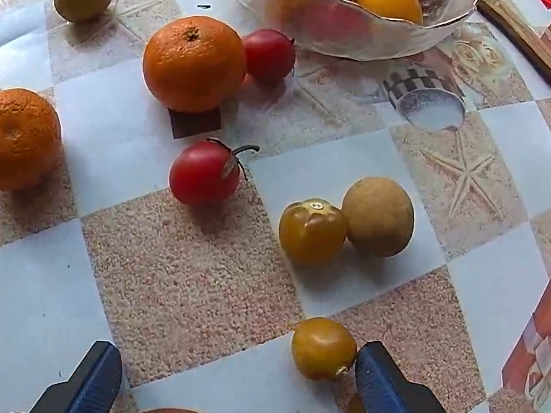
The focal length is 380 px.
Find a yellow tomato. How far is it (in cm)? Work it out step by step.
Position in the image: (325, 348)
Edge pixels: (323, 317), (323, 379)
Span in pixels = 379 − 317 = 62 px
True span ≈ 2.0 cm
Distance from the camera = focal length × true span ÷ span in pixels = 380 × 2.0 ÷ 62 = 12.3 cm
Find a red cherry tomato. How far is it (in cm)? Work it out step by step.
Position in the image: (204, 173)
Edge pixels: (188, 205), (222, 144)
Span in pixels = √((222 − 188)² + (205 − 144)²) = 70 px
True span ≈ 2.3 cm
Distance from the camera = focal length × true span ÷ span in pixels = 380 × 2.3 ÷ 70 = 12.5 cm
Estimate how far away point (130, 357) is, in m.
0.12
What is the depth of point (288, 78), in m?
0.15
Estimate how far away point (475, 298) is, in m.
0.14
